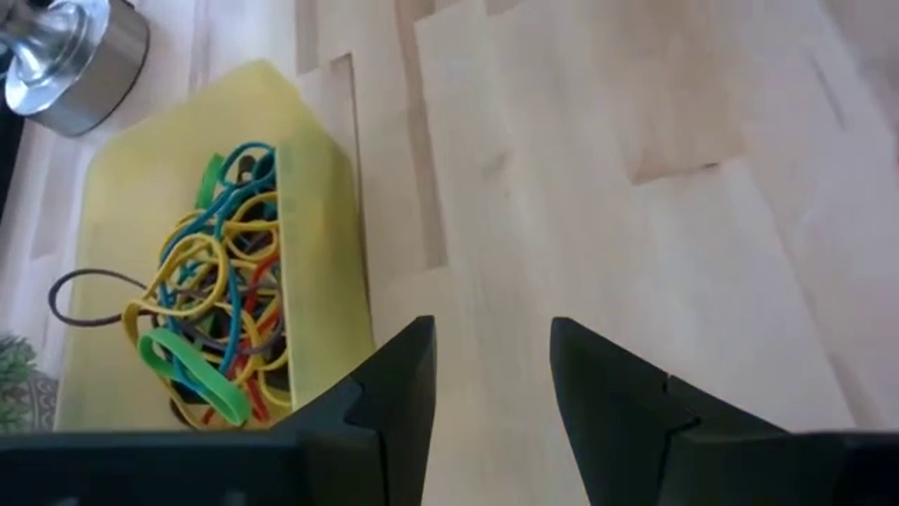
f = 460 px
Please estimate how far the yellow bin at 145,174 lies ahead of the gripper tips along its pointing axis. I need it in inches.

About 6.1 in

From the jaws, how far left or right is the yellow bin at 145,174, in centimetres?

Left 18.3 cm

